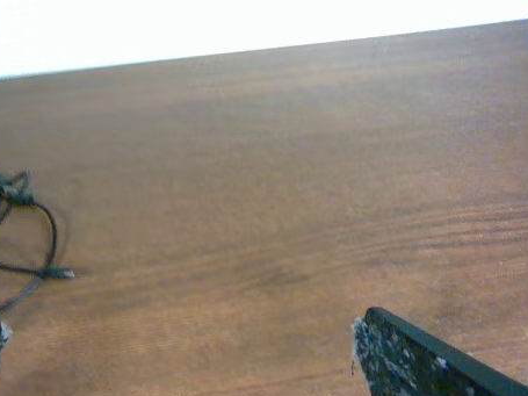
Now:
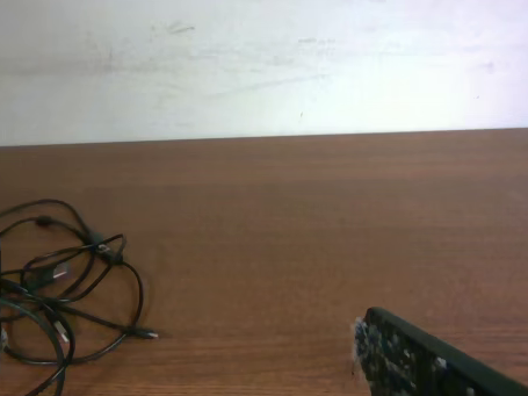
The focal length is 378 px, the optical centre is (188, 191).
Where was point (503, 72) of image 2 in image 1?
out of view
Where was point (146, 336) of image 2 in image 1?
[62, 276]
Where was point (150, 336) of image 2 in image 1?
[66, 275]
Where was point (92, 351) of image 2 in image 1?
[5, 300]
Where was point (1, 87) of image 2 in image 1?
out of view
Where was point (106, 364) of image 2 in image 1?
[20, 311]
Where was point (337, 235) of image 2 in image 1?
[260, 148]
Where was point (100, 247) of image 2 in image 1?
[5, 189]
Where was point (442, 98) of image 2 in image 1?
[359, 1]
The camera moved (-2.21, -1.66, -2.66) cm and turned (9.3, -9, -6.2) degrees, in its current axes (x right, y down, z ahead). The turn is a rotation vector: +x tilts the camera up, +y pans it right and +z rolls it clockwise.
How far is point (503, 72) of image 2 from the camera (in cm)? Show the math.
Same point in image 1: out of view, so can't triangulate
Depth ≈ 55.2 cm
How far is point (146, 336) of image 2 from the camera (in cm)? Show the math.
Same point in image 1: (62, 276)
Lens distortion: small
Corrected for the turn = (62, 276) rotated by (-9.3, 9, 6.2) degrees = (109, 327)
Parallax in x = 109 − 146 = -37 px
Pixels from centre = 109 − 188 = -79 px
Depth = (focal length × move right − pixels from centre × move ahead) ÷ parallax = (378 × (-2.21) − (-79) × (-2.66)) ÷ (-37) = (-835.38 − 210.14) ÷ (-37) = -1045.52 ÷ (-37) = 28.3 cm
